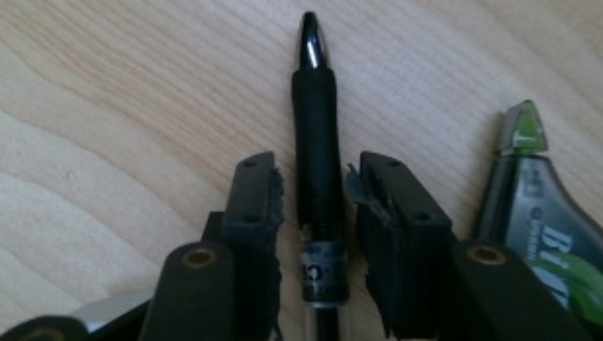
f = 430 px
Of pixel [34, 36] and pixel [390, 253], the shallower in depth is pixel [390, 253].
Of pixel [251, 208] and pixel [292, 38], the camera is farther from pixel [292, 38].
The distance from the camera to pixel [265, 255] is 7 centimetres.
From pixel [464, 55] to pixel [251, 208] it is 8 centimetres.
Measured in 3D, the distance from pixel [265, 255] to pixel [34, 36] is 9 centimetres.
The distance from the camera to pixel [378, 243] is 8 centimetres.
